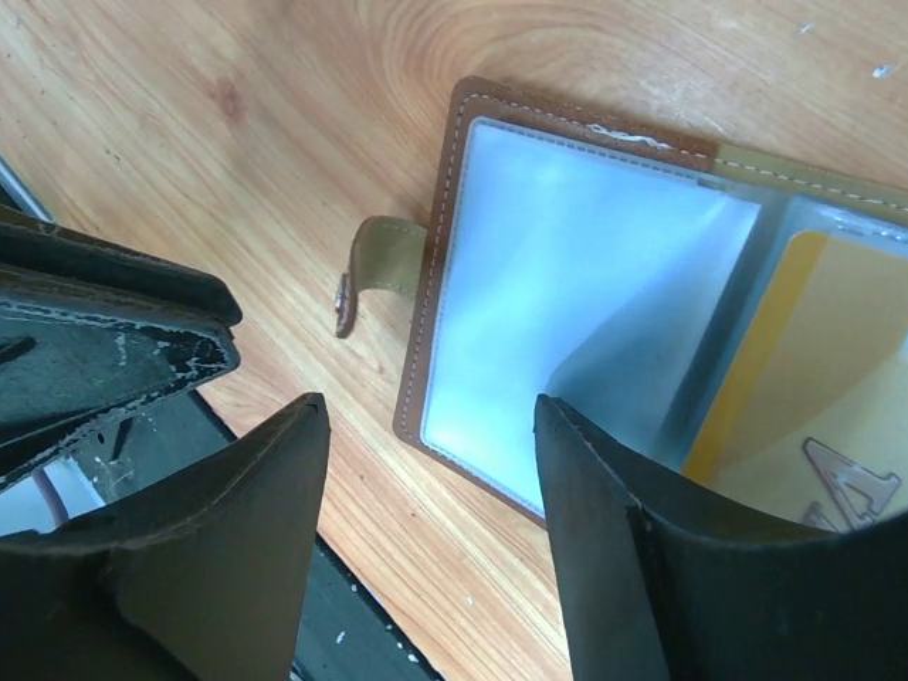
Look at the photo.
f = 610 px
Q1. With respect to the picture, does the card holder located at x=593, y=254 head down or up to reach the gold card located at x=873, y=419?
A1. Down

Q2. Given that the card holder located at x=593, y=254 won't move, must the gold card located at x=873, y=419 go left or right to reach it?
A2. Left

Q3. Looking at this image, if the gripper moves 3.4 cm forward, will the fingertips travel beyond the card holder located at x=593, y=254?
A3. Yes

